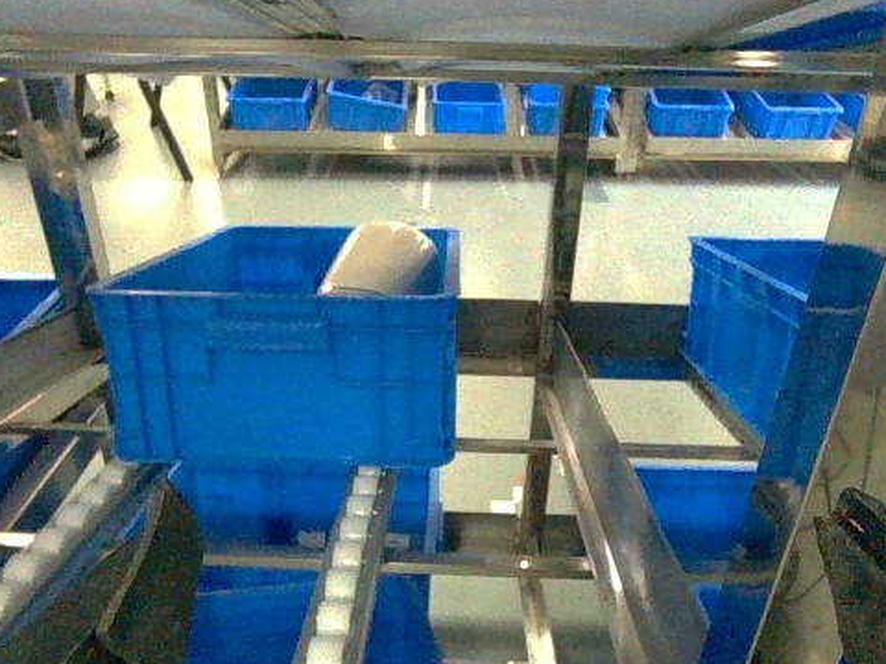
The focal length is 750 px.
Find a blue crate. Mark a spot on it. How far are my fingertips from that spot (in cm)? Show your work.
Where the fingertips would meet: pixel (513, 528), depth: about 10.0 cm
Blue crate: pixel (239, 366), depth: about 64.1 cm
Ahead = object depth - fingertip depth = 64.1 - 10.0 = 54.1 cm
Right of the fingertips: about -18.9 cm
Down from the fingertips: about -1.8 cm
Straight-line distance = sqrt(ahead^2 + right^2 + down^2) = sqrt(54.1^2 + (-18.9)^2 + (-1.8)^2) = 57.3 cm
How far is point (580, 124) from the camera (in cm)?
90.7
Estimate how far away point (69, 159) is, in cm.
92.7
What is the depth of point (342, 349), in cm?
63.6
